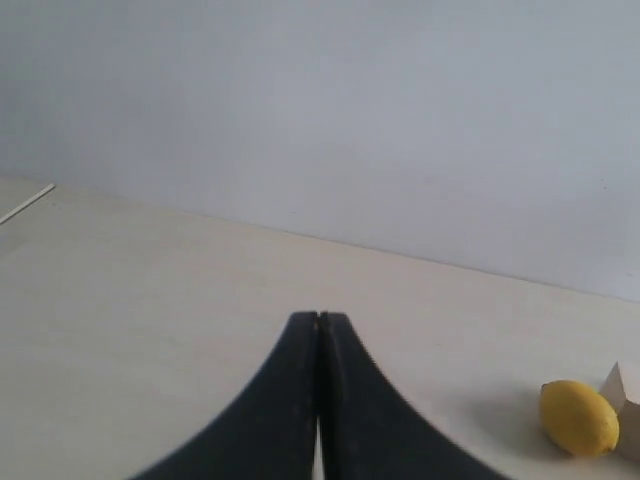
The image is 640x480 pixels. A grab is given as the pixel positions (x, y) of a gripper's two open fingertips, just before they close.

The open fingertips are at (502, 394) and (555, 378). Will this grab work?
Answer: No

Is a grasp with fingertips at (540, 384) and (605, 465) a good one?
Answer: Yes

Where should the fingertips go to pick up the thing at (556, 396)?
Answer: [[535, 385], [614, 463]]

